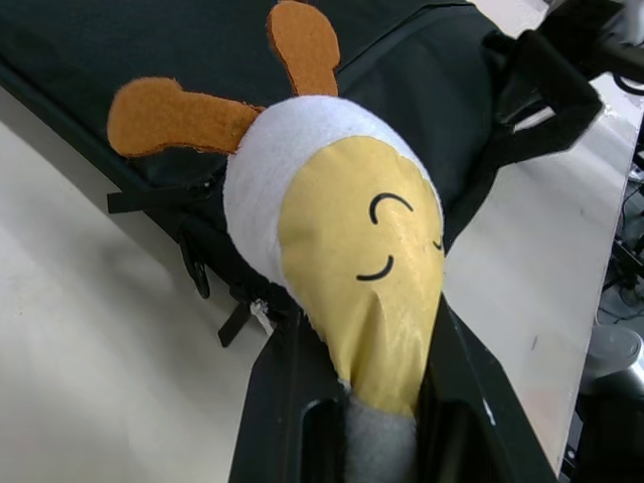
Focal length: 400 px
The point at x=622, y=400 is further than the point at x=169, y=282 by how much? 23.7 centimeters
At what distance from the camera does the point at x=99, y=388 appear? 13.2 centimeters
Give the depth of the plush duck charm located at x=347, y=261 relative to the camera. 6.2 centimeters
